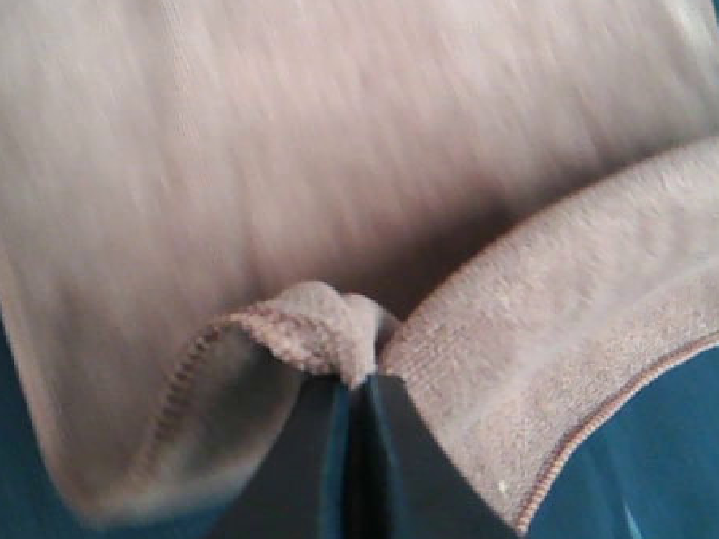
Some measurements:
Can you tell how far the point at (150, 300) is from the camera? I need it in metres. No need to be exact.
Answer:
The camera is 0.21 metres from the point at (150, 300).
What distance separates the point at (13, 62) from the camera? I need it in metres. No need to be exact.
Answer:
Estimated at 0.20 metres.
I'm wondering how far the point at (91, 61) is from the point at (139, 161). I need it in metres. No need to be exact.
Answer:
roughly 0.03 metres
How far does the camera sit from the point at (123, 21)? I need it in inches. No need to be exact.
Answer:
Depth: 8 inches.
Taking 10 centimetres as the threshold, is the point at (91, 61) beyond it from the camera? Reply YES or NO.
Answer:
YES
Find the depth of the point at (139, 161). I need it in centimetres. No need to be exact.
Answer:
Roughly 21 centimetres from the viewpoint.
